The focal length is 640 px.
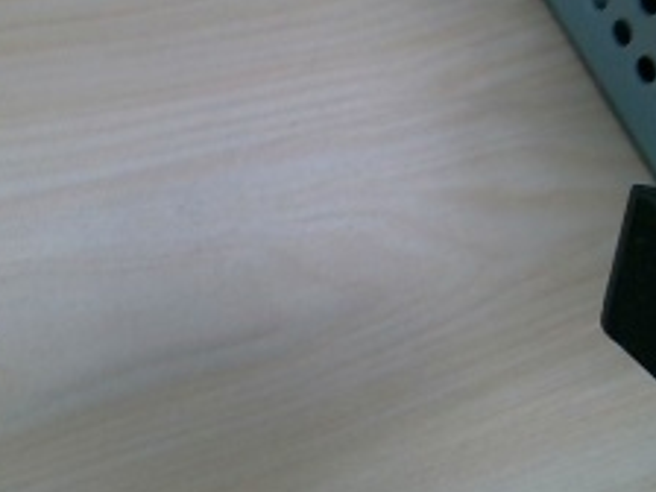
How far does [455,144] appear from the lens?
0.218 meters

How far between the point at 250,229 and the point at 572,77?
0.430 feet

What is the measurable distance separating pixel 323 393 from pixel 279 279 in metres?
0.035

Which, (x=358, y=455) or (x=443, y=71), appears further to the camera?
(x=443, y=71)

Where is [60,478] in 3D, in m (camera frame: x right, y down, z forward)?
(-0.070, 0.060, 0.161)

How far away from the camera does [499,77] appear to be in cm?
23.0

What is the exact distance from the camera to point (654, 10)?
0.666 feet

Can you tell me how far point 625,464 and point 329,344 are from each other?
0.288ft

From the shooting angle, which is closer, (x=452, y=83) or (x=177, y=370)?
(x=177, y=370)

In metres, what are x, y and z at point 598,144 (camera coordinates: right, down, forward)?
(0.092, -0.035, 0.228)

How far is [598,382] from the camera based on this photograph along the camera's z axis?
0.198 m

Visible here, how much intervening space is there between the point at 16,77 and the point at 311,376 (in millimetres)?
136

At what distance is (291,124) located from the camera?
0.209 m

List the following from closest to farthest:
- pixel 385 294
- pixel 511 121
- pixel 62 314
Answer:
pixel 62 314 → pixel 385 294 → pixel 511 121

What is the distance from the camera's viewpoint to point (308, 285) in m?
0.192

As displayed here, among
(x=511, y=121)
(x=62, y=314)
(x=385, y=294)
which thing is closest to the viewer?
(x=62, y=314)

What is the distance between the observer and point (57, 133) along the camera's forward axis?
0.633 ft

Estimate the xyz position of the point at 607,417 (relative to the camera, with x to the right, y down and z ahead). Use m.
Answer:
(0.079, 0.048, 0.195)

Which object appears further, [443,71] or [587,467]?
[443,71]

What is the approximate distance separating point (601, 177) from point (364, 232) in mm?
85

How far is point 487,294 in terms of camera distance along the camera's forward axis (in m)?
0.201

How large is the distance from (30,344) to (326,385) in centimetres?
8.4

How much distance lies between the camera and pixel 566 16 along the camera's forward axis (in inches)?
9.36
